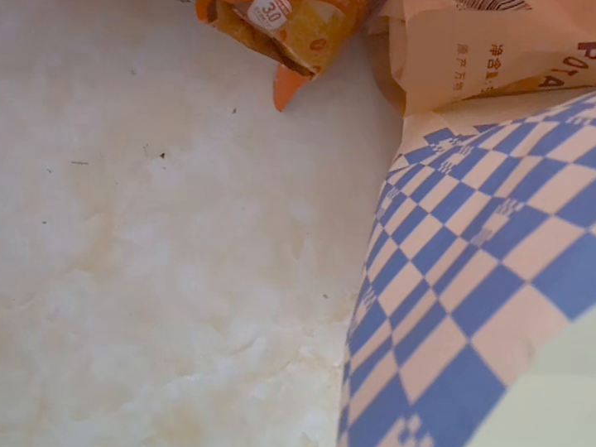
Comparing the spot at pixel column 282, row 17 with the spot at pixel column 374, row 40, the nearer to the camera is the spot at pixel column 282, row 17.
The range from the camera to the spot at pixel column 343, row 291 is 34.8 centimetres.
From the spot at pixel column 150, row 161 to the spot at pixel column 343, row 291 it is 13.4 centimetres.
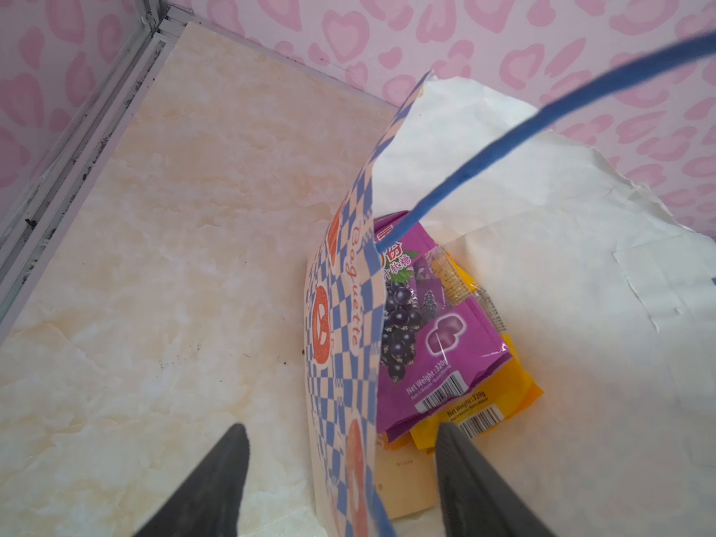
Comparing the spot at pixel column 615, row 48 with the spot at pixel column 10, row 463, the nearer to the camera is the spot at pixel column 10, row 463.
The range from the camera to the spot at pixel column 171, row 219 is 35.2 centimetres.
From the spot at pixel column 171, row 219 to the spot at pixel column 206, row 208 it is 4.2 centimetres.
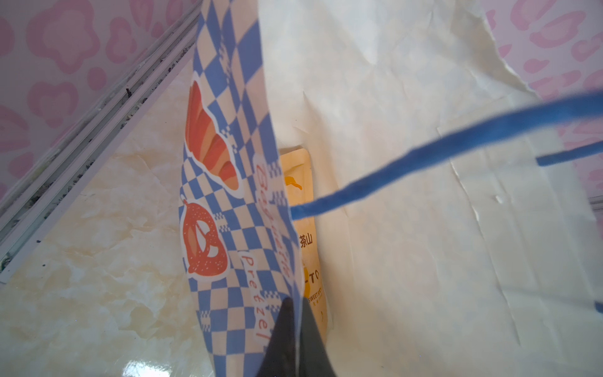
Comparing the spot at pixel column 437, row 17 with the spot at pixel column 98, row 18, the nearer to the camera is the spot at pixel column 437, row 17.
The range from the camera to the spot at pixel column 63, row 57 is 26.9 centimetres.
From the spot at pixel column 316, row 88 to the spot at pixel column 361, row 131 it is 4.9 centimetres.
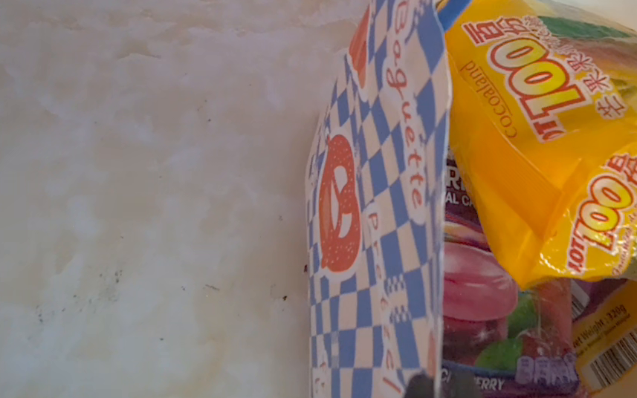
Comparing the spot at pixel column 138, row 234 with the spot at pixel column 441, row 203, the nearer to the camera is the spot at pixel column 441, row 203.
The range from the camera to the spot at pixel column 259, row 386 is 33.7 centimetres.
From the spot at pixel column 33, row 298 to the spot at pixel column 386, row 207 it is 26.4 centimetres.
